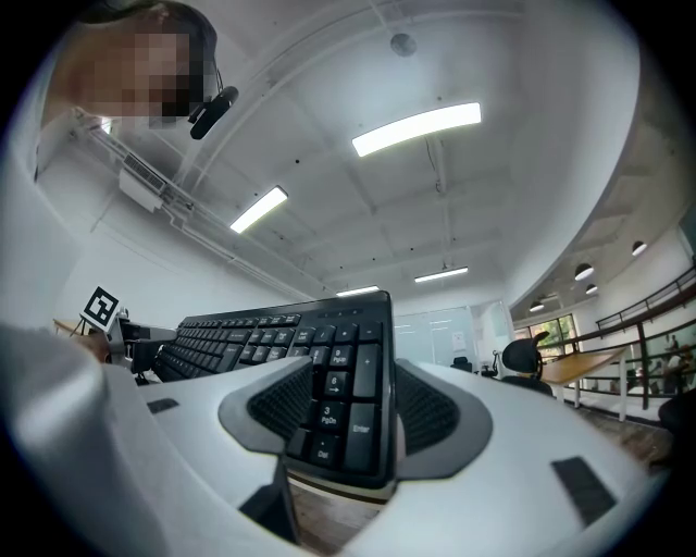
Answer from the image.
point x=281, y=151 distance from viewpoint ... 187 cm
estimated depth of point x=243, y=190 ... 237 cm
farther from viewpoint point x=384, y=218 vs point x=256, y=150 ... Point x=384, y=218
nearer the camera, point x=295, y=144 or point x=273, y=175 ... Point x=295, y=144
measured distance point x=384, y=218 to point x=281, y=151 ... 217 cm
range point x=243, y=190 to point x=256, y=150 ... 86 cm
